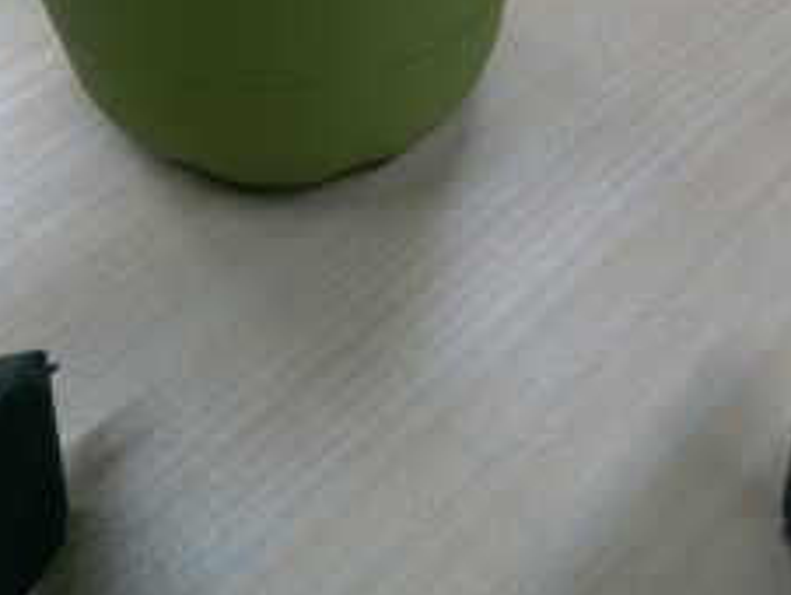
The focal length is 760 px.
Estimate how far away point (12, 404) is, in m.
0.07
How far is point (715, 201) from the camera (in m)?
0.12
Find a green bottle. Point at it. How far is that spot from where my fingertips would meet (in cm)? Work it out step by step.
Where the fingertips would meet: at (429, 372), depth ≈ 11.4 cm
Green bottle: at (278, 26), depth ≈ 8.8 cm
Forward = object depth - fingertip depth = 8.8 - 11.4 = -2.6 cm
Right of the fingertips ≈ -2.0 cm
Down from the fingertips ≈ -4.2 cm
Straight-line distance = sqrt(forward^2 + right^2 + down^2) = sqrt((-2.6)^2 + (-2.0)^2 + (-4.2)^2) = 5.3 cm
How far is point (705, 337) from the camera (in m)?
0.11
